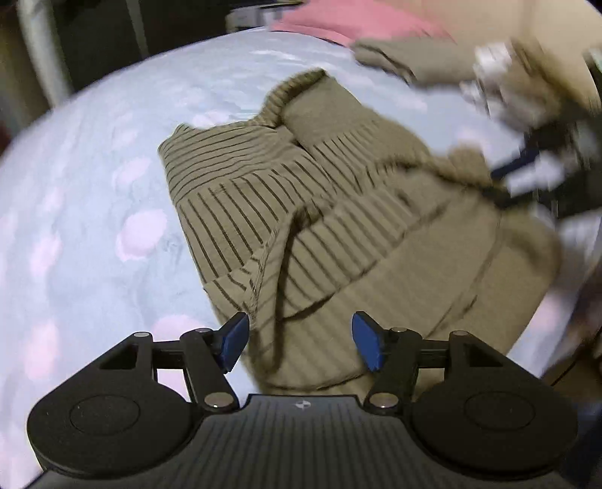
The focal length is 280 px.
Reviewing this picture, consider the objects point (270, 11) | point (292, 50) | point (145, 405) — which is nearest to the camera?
point (145, 405)

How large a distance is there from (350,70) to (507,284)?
0.604 meters

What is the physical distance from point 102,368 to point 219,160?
26.5 centimetres

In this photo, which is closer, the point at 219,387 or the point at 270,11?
the point at 219,387

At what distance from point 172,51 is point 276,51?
753 mm

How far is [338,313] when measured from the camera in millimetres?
197

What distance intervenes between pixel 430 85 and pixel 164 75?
2.640 feet

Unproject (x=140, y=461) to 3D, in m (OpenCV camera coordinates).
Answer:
(-0.031, 0.039, 0.034)

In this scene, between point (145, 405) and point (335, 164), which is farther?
point (335, 164)

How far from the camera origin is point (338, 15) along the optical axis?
803 mm

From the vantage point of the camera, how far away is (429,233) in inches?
9.05

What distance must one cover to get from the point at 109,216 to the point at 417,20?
3.714 feet

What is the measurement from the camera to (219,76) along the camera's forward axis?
1.972 ft

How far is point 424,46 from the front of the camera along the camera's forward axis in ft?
1.729

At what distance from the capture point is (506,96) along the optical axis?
388mm

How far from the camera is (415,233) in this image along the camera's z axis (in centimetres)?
22.8

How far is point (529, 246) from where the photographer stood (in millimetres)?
215

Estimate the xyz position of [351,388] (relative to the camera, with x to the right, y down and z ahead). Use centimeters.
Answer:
(3.0, 9.4, 17.2)

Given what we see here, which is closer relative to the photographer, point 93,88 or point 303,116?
point 303,116

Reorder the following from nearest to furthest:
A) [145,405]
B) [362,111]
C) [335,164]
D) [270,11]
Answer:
[145,405] < [335,164] < [362,111] < [270,11]

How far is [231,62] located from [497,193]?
800 millimetres

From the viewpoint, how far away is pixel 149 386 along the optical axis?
0.186 feet

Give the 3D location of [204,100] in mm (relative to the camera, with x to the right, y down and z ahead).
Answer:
(-211, -306, 495)
